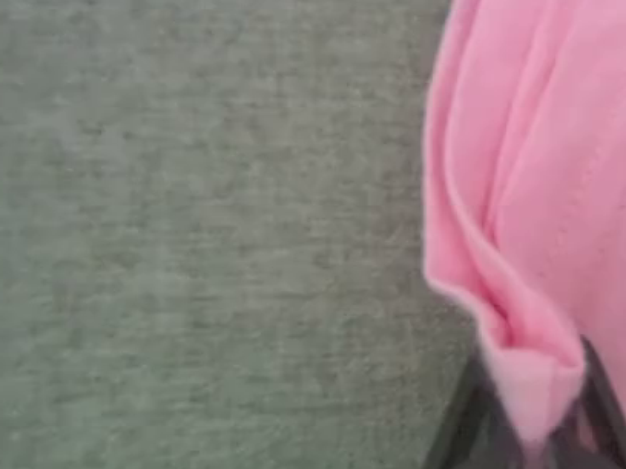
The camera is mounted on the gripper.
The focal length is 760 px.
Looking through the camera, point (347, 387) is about 10.1 centimetres away.
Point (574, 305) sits 9.8 centimetres from the camera.
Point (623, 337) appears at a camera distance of 9.6 centimetres.
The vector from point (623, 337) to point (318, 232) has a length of 4.4 centimetres.
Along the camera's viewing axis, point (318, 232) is 10.7 centimetres out.
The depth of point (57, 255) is 11.0 centimetres.
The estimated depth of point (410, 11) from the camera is 11.4 centimetres.
